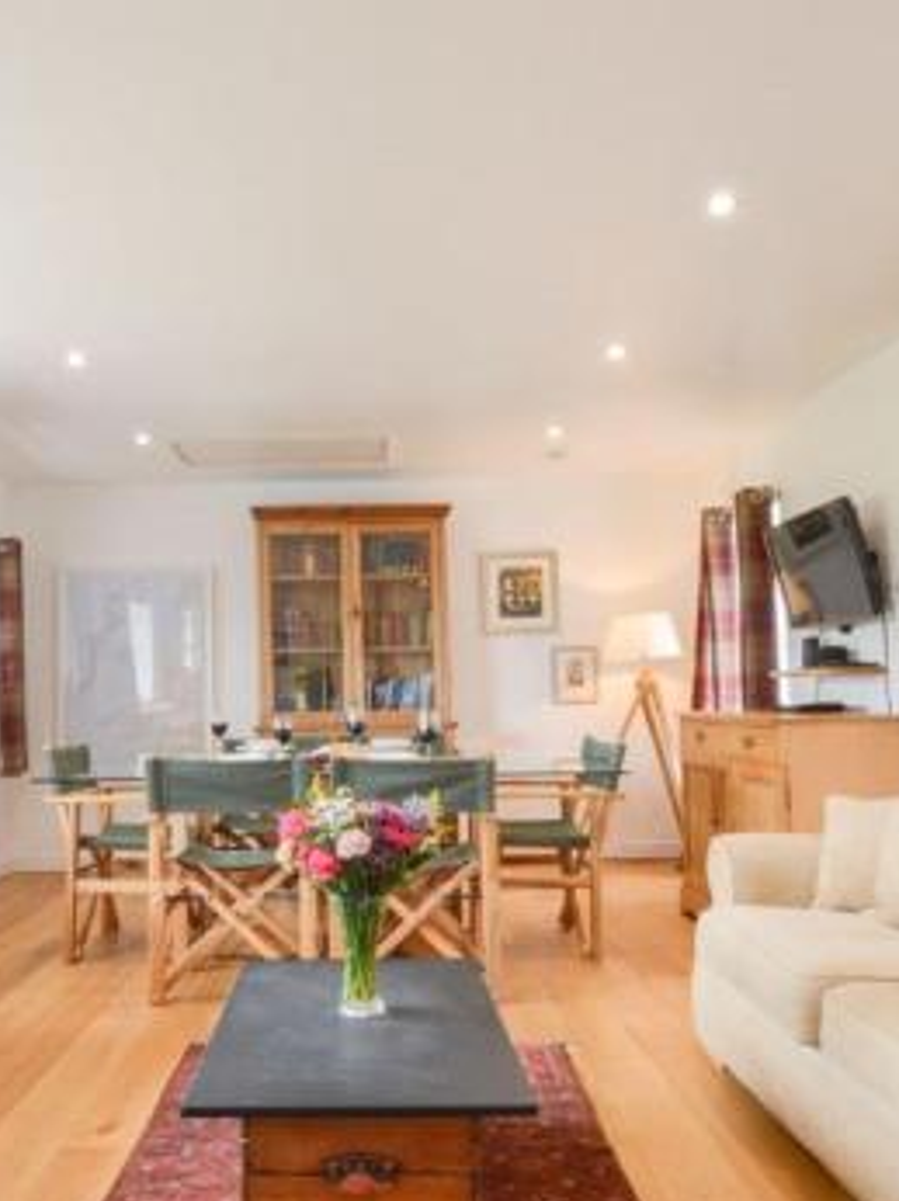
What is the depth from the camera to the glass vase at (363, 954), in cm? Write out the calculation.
Edge pixels: (358, 895), (363, 1017)
True size across the line of sight ≈ 25.0 cm
Apparent size = √((363 − 358)² + (1017 − 895)²) = 122 px
Focal length ≈ 950 px
Depth = focal length × true size / apparent size = 950 × 25.0 / 122 = 194.7 cm
